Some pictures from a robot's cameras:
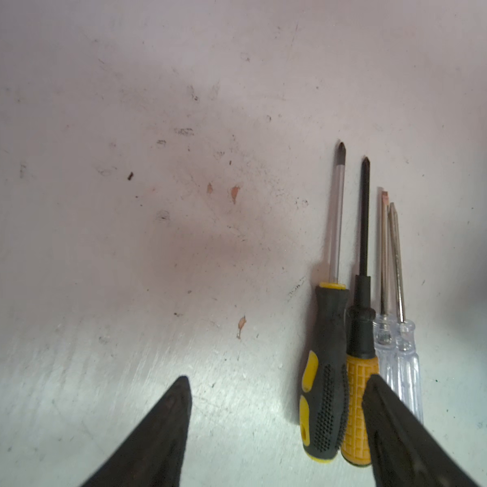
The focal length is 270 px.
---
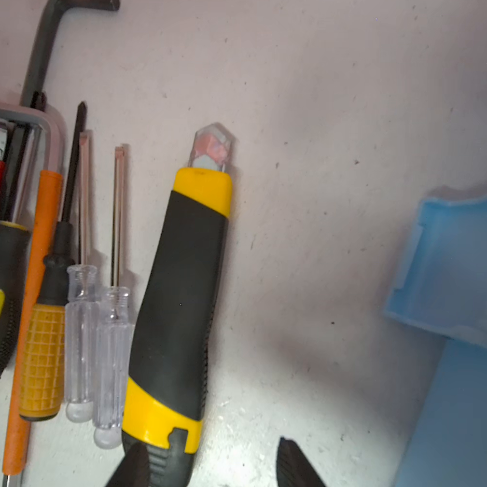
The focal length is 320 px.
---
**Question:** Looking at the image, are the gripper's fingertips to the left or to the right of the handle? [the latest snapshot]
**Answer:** right

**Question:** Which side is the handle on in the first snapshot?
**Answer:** right

